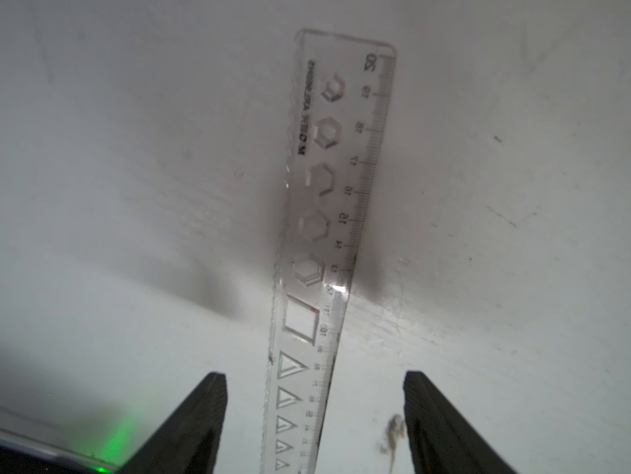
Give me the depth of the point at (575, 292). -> 11.2 centimeters from the camera.
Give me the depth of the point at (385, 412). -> 14.0 centimeters from the camera.
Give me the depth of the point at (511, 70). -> 8.3 centimeters from the camera.
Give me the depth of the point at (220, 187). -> 9.6 centimeters from the camera.
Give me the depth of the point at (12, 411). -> 13.7 centimeters from the camera.
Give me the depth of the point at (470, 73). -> 8.3 centimeters from the camera.
